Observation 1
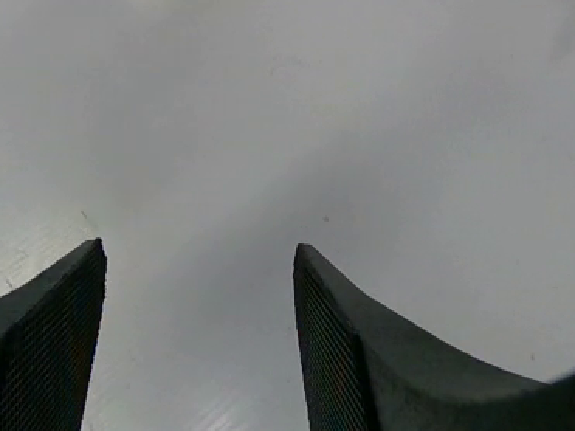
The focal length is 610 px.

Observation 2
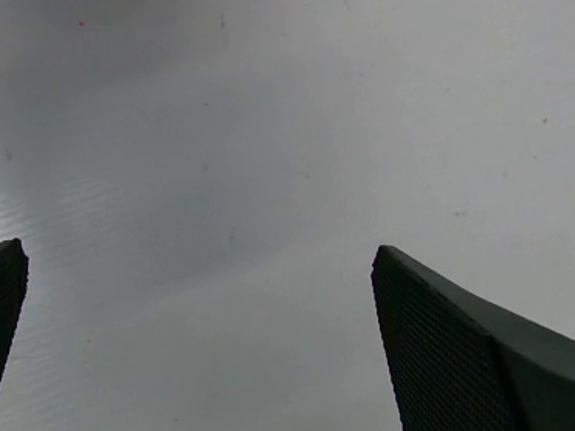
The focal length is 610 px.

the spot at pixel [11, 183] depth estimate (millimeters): 252
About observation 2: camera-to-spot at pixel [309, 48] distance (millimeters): 294
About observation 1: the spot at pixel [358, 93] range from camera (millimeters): 441
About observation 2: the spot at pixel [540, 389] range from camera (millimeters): 76
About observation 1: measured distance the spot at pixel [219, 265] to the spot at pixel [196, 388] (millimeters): 80
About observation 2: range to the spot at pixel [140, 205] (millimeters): 281
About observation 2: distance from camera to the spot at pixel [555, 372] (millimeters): 78
